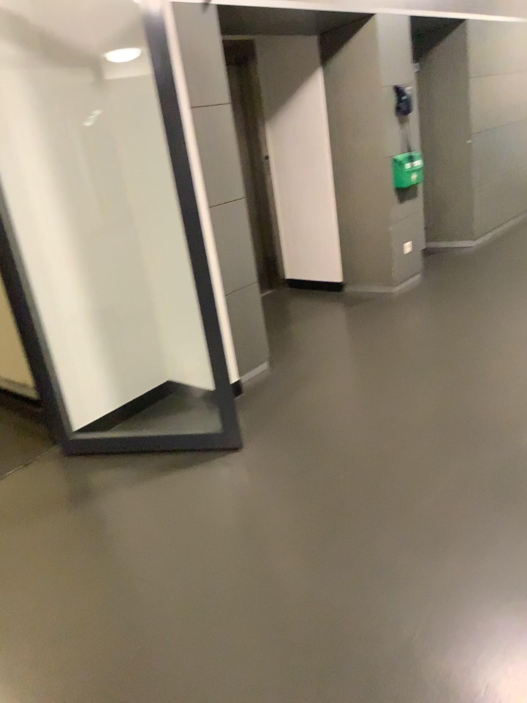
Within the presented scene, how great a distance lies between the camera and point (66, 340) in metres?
3.05

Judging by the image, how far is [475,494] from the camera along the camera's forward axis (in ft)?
7.41

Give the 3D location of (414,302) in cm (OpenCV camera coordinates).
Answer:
(117, -32, 452)

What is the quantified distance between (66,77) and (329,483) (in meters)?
2.32

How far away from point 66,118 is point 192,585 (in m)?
2.27

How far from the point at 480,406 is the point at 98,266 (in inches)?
82.8

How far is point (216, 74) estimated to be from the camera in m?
3.09

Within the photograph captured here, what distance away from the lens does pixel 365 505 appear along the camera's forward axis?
231 cm

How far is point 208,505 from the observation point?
2.47 meters

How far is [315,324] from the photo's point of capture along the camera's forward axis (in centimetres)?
441

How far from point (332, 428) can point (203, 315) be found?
84 centimetres

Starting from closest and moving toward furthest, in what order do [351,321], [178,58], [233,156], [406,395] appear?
1. [178,58]
2. [406,395]
3. [233,156]
4. [351,321]

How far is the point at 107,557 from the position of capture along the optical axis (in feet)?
7.38

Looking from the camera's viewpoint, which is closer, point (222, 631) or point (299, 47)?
point (222, 631)

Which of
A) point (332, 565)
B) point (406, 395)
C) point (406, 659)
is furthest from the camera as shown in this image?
point (406, 395)

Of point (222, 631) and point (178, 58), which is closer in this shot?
point (222, 631)

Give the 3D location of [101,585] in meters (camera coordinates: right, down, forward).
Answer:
(-0.58, 0.87, 2.11)

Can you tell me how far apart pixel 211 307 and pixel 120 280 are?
2.58 feet

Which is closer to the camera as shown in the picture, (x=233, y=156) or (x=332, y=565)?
(x=332, y=565)

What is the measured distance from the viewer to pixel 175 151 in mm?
2609

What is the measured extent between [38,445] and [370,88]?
348 centimetres

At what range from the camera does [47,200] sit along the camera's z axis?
288 cm

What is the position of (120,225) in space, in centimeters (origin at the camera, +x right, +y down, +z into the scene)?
(-78, -65, 324)
